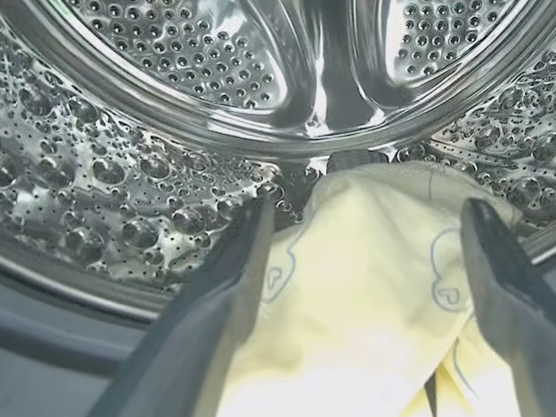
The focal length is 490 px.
[request] Say the depth of point column 524, row 33.
(1) 0.325 meters
(2) 0.688 meters
[reply] 1
[request] Work out how far point column 55, row 306 is from the camera's viewpoint.
(1) 0.053 meters
(2) 0.025 meters
(3) 0.239 meters
(4) 0.112 meters
[reply] 3
[request] how about point column 31, row 409, is it farther than 0.09 meters from the camera
(1) No
(2) Yes
[reply] 2
[request] If I'm looking through this camera, how far away is point column 29, row 286?
(1) 0.242 meters
(2) 0.443 meters
(3) 0.072 meters
(4) 0.132 meters
[reply] 1
